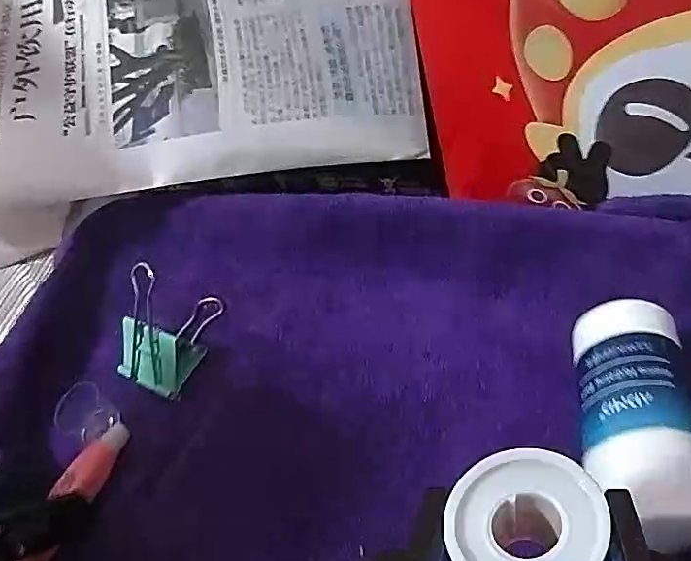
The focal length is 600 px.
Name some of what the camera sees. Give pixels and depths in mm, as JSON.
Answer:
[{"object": "blue bottle", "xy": [640, 423], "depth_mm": 142}, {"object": "white tape roll", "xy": [522, 537], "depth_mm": 96}]

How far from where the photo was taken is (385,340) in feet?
0.765

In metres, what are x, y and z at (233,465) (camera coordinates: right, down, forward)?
(-0.044, 0.066, 0.215)

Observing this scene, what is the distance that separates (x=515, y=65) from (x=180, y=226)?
0.585ft

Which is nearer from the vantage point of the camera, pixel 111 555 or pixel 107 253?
pixel 111 555

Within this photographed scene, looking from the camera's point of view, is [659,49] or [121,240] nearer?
[659,49]

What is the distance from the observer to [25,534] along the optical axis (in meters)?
0.182

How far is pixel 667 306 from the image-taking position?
7.46 inches

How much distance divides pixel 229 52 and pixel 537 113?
135 mm

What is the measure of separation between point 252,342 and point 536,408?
0.403 ft

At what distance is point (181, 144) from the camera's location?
0.269m

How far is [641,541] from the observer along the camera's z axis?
3.11 inches

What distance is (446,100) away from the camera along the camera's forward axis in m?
0.224

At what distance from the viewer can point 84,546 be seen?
21.0 centimetres

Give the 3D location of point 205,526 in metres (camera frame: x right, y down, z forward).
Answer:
(-0.055, 0.085, 0.200)

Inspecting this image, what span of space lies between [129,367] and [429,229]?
14.7cm

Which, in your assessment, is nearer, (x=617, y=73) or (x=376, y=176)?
(x=617, y=73)

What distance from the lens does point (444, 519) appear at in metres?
0.094
